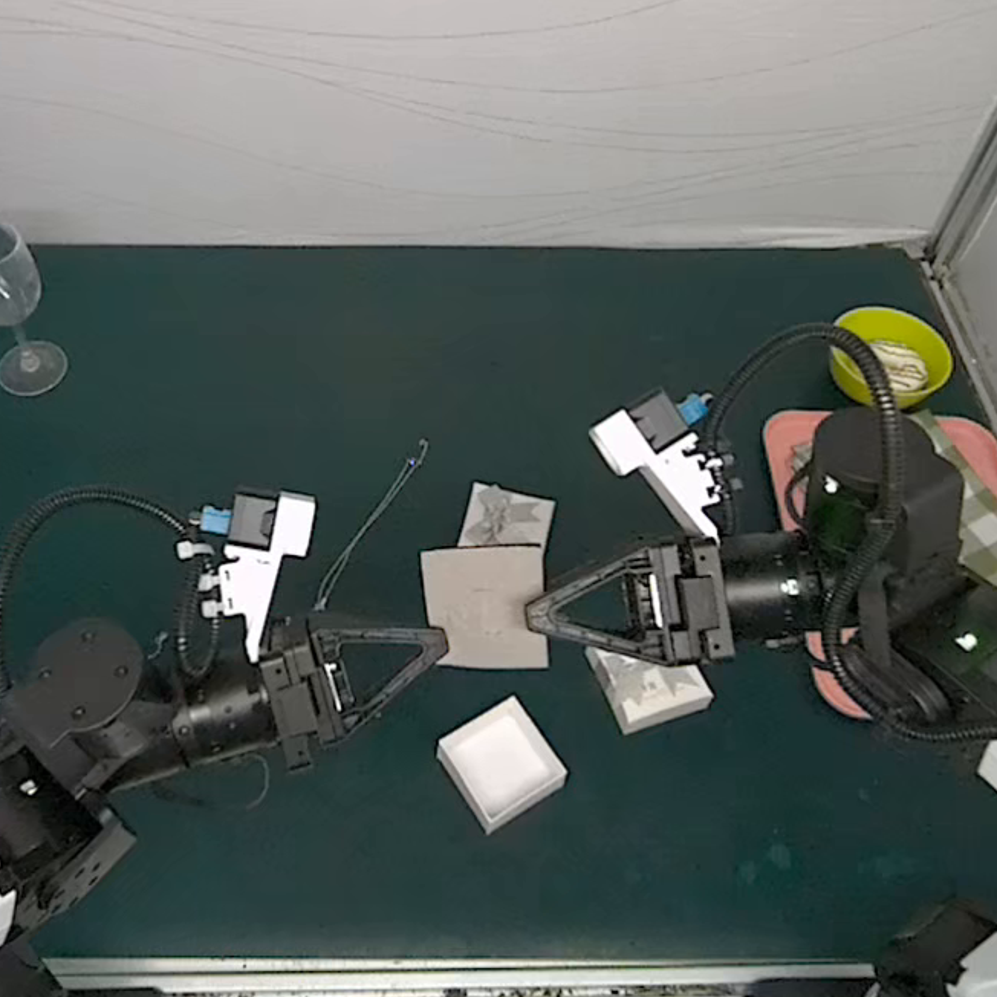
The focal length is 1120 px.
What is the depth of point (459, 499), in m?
1.006
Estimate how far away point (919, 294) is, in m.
1.218
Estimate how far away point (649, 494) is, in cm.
65.3
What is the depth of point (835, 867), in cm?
83.5
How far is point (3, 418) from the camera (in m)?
1.115
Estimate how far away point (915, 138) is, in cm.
117.0
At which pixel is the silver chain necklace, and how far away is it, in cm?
(357, 540), 101.2 cm
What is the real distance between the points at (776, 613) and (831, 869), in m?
0.362
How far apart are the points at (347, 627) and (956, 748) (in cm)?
31.4
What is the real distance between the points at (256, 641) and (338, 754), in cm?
7.8
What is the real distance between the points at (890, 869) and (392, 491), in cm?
49.5
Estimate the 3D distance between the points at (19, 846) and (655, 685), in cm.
52.4
